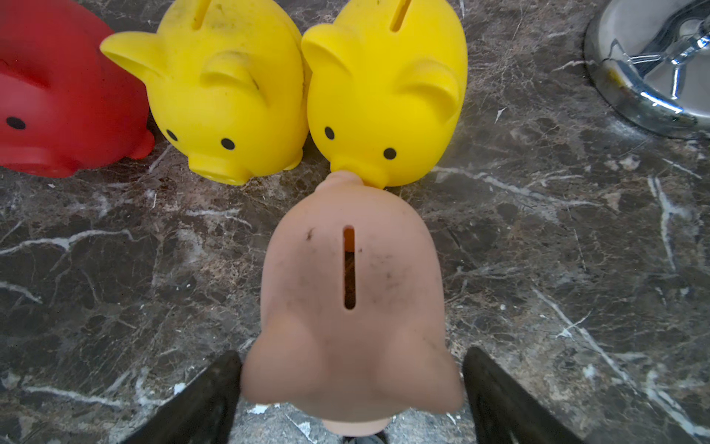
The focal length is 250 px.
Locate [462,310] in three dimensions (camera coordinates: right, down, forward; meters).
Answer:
(0.083, 0.064, 0.190)

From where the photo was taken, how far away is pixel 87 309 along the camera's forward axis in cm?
20.4

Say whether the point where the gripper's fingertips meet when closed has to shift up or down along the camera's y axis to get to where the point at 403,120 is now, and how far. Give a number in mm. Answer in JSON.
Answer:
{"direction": "up", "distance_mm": 98}

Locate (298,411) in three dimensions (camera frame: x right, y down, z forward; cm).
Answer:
(-4.0, 13.0, 18.1)

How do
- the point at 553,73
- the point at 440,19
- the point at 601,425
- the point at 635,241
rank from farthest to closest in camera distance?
the point at 553,73 → the point at 635,241 → the point at 601,425 → the point at 440,19

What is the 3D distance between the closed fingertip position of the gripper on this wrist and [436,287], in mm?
43

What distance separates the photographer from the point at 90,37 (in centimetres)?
17.1

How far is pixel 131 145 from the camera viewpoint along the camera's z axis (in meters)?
0.208

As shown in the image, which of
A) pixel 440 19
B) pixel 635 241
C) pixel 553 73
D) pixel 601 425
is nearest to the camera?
pixel 440 19

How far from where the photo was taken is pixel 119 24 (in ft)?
0.875

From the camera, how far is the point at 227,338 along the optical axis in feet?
0.636

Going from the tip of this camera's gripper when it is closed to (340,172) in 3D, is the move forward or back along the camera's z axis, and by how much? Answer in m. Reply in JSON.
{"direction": "forward", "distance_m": 0.053}

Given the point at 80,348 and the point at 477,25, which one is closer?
the point at 80,348

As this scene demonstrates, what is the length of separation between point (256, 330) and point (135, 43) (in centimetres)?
17.9

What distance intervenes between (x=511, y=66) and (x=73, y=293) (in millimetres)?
430

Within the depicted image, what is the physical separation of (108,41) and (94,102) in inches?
3.11

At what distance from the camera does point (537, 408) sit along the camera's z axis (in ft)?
0.214

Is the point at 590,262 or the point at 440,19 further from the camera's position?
the point at 590,262

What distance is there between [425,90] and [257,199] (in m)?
0.160

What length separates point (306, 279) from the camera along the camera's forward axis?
9.9 cm

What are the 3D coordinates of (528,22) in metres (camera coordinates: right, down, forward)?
(0.171, -0.181, 0.243)

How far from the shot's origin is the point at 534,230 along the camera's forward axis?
0.656ft

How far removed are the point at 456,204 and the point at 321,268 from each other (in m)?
0.149

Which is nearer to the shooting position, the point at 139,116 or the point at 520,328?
the point at 520,328

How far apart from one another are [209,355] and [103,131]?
173 millimetres

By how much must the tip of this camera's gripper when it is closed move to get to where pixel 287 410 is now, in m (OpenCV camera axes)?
(-0.049, 0.079, 0.086)

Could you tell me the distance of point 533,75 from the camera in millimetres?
230
